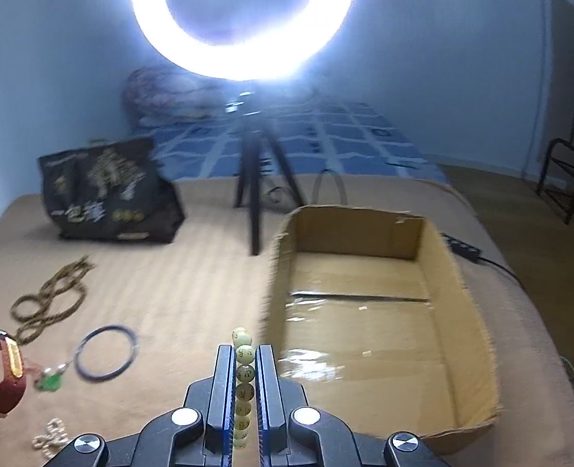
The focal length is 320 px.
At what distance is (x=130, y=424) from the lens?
0.657 feet

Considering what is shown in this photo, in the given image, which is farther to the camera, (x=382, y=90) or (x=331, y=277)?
(x=382, y=90)

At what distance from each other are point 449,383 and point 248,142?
34.4 cm

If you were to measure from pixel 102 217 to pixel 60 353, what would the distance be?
222mm

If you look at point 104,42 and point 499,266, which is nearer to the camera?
point 499,266

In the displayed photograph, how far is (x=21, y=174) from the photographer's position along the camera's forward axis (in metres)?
0.579

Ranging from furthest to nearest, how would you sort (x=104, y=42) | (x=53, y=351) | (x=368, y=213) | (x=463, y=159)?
1. (x=463, y=159)
2. (x=104, y=42)
3. (x=368, y=213)
4. (x=53, y=351)

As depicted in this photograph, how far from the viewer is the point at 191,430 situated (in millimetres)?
62

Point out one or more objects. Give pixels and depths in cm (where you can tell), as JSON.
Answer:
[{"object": "pale green bead bracelet", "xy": [242, 373]}, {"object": "pearl strand", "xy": [50, 437]}, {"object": "open cardboard box", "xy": [375, 301], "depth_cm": 31.8}]

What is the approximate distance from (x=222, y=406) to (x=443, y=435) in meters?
0.148

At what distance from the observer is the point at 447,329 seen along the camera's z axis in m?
0.267

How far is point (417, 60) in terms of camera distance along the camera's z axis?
1.376m

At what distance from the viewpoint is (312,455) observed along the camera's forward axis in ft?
0.200

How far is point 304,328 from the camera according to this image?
0.288 meters

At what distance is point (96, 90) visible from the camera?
2.844 feet

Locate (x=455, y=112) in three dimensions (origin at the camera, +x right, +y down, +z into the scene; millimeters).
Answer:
(952, -690, 1510)

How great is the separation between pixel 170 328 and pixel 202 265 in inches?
4.10

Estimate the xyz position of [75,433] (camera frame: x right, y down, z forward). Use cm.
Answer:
(-17.5, 16.6, 18.3)
